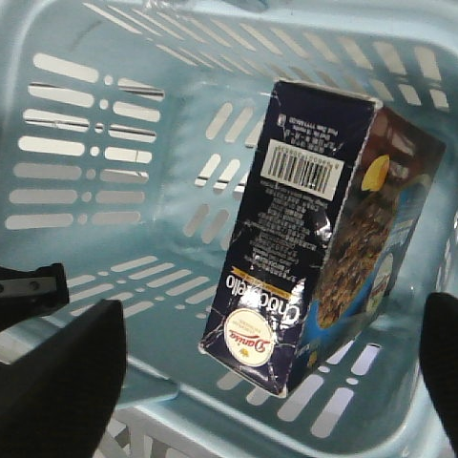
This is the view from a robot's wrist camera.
the light blue slotted plastic basket lateral displacement from the jaws: 11 centimeters to the left.
end effector approach offset of the light blue slotted plastic basket: 24 centimeters.
Fingers up or down in cam image for the light blue slotted plastic basket: Up.
